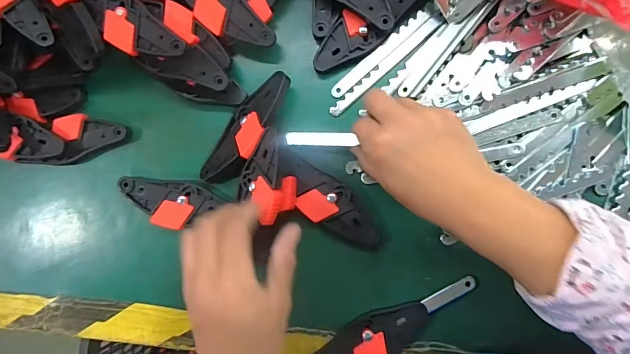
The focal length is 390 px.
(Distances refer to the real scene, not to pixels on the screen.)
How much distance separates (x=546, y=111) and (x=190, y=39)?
338mm

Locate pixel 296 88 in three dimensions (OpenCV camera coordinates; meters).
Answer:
(-0.018, -0.090, 0.395)

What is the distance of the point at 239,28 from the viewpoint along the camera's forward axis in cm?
37.6

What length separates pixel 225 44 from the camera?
39.0 cm

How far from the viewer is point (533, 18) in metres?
0.348

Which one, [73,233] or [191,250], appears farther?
[73,233]

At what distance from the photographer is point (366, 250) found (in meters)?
0.373

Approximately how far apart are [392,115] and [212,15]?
20.5 centimetres

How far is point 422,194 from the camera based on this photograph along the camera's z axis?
0.917 feet

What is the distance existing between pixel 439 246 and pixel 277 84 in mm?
217

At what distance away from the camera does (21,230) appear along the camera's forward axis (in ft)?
1.356

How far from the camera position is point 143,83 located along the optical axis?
1.372 feet

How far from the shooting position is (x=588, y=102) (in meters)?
0.358

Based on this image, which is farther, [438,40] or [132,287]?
[132,287]

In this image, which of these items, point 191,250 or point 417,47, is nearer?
point 191,250

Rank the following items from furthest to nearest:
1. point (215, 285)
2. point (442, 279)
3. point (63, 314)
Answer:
point (63, 314) → point (442, 279) → point (215, 285)

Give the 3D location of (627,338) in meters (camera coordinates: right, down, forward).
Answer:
(0.196, 0.101, 0.244)

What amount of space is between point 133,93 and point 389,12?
27.8 cm

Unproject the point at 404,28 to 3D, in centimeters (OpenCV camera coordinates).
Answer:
(8.8, -14.6, 38.2)

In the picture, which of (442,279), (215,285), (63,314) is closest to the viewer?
(215,285)

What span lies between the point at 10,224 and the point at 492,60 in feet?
1.704

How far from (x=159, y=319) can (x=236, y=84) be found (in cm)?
24.9

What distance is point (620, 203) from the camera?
1.135 ft
